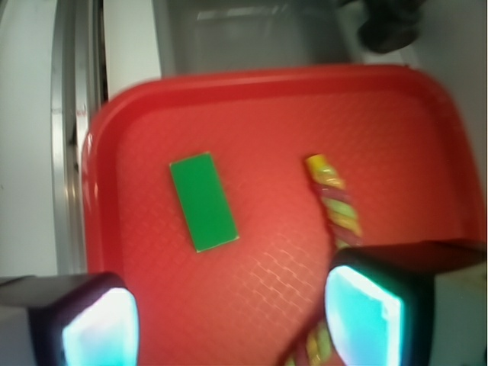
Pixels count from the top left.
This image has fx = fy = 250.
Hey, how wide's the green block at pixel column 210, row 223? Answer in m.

I'd estimate 0.028 m.

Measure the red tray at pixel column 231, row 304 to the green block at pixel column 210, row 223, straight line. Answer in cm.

Around 5.5 cm.

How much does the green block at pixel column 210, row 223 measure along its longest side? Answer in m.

0.058 m, roughly.

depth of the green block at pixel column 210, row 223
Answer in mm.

It's roughly 157 mm from the lens.

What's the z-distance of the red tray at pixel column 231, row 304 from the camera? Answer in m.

About 0.161 m from the camera.

